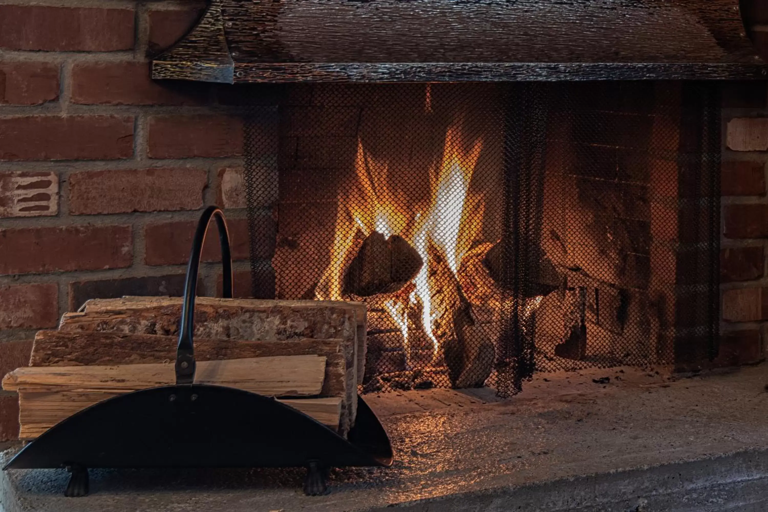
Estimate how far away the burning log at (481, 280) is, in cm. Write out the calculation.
Edges: (487, 242), (496, 310)
True size ~ 11.0 cm
Apparent size = sqrt((496 - 487)**2 + (310 - 242)**2) = 69 px
Focal length ~ 1950 px
Depth = focal length * true size / apparent size = 1950 * 11.0 / 69 = 310.9 cm
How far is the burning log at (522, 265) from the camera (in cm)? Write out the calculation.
Edges: (486, 268), (556, 269)
True size ~ 11.2 cm
Apparent size = sqrt((556 - 486)**2 + (269 - 268)**2) = 70 px
Depth = focal length * true size / apparent size = 1950 * 11.2 / 70 = 312.0 cm
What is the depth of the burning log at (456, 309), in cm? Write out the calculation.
Edges: (430, 243), (480, 386)
True size ~ 24.0 cm
Apparent size = sqrt((480 - 430)**2 + (386 - 243)**2) = 151 px
Depth = focal length * true size / apparent size = 1950 * 24.0 / 151 = 309.9 cm
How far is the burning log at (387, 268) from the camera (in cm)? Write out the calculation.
Edges: (348, 266), (422, 266)
True size ~ 11.6 cm
Apparent size = 422 - 348 = 74 px
Depth = focal length * true size / apparent size = 1950 * 11.6 / 74 = 305.7 cm
